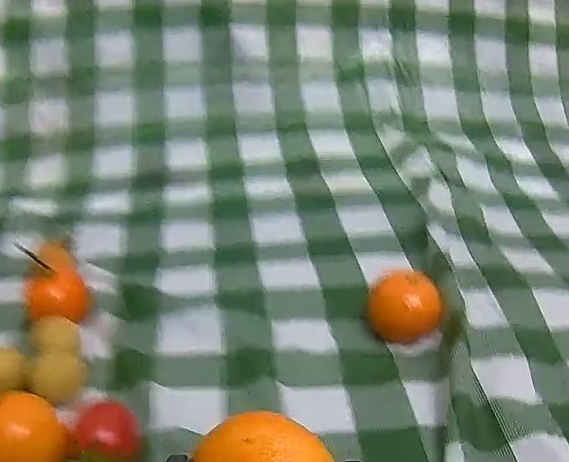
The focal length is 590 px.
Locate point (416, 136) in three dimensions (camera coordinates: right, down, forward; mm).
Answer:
(132, -97, 579)

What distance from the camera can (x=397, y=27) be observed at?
1.921ft

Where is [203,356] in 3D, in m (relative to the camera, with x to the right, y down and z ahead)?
(-0.045, 0.069, 0.319)

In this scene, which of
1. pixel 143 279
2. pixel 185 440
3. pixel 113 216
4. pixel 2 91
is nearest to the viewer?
pixel 185 440

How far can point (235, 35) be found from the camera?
568 millimetres

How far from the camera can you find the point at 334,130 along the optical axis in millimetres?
577

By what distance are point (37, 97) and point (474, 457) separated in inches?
19.96

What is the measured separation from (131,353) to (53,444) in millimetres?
100

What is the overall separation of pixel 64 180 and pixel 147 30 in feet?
0.56

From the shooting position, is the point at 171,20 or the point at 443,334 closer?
the point at 443,334

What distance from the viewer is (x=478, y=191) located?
503 mm

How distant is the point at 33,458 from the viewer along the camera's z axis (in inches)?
8.43

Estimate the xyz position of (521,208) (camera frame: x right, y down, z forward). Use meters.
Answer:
(0.211, -0.026, 0.499)

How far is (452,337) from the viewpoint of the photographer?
32.9 cm

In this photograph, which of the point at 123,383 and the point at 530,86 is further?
the point at 530,86

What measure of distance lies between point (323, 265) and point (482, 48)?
0.35m

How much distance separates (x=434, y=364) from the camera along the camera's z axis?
311 millimetres

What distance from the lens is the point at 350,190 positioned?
500mm

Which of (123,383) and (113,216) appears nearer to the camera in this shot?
(123,383)

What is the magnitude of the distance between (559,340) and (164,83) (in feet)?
1.40

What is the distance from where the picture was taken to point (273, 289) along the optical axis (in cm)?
38.2

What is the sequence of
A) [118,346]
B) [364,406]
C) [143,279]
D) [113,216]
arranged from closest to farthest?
[364,406]
[118,346]
[143,279]
[113,216]

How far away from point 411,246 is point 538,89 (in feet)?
1.02
